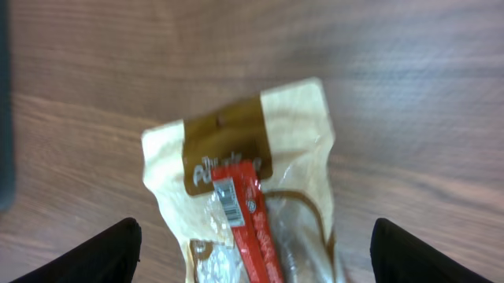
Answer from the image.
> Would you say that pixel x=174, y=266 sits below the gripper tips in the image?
yes
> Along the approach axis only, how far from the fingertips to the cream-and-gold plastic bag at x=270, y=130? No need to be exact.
10cm
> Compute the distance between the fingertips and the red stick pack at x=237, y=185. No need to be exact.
8cm
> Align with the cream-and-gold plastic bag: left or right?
right
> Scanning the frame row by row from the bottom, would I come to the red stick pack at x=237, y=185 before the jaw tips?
no
